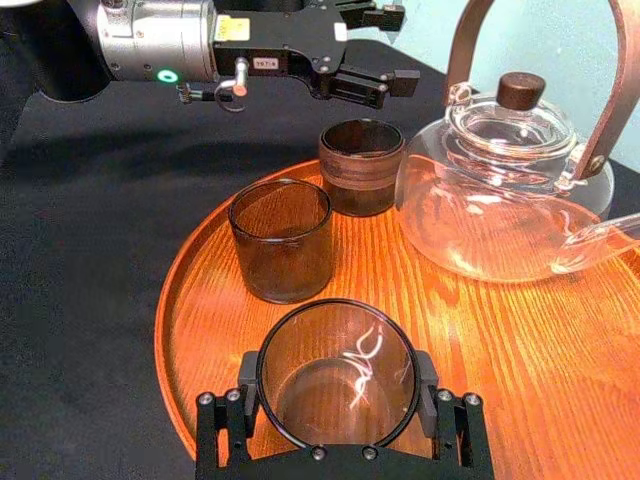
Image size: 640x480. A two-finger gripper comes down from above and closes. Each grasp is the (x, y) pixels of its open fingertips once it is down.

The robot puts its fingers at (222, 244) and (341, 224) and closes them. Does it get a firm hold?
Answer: Yes

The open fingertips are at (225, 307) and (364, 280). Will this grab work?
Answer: No

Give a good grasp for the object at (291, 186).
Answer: [[219, 250], [347, 232]]

